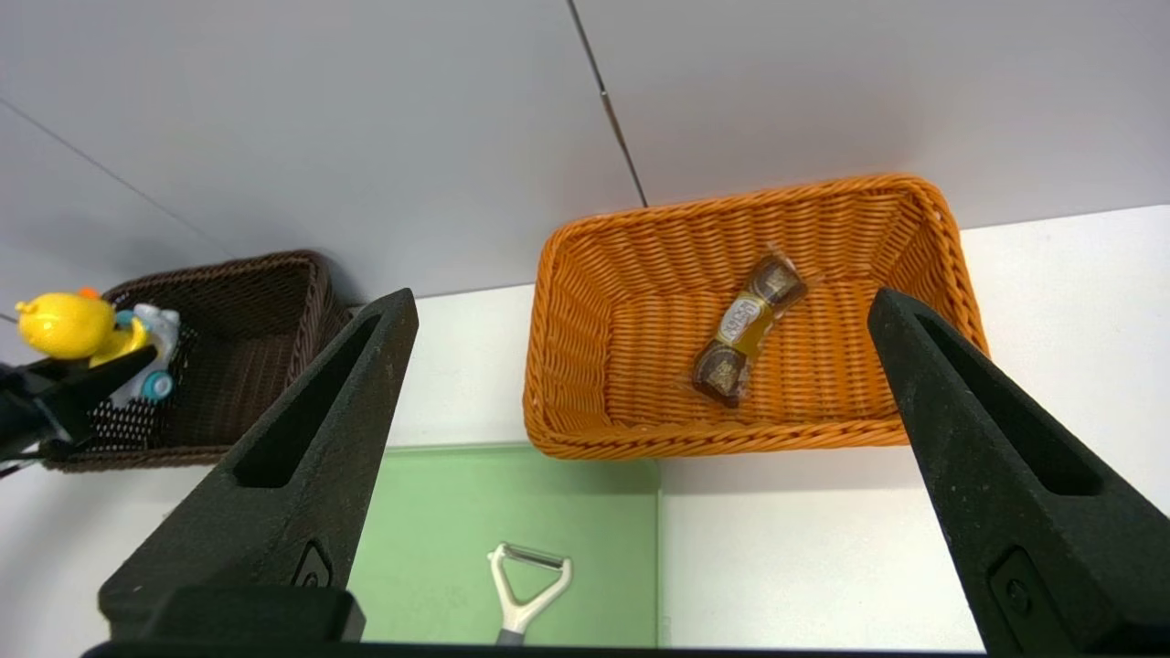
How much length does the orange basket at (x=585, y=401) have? 296 mm
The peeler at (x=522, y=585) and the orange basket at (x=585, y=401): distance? 148 mm
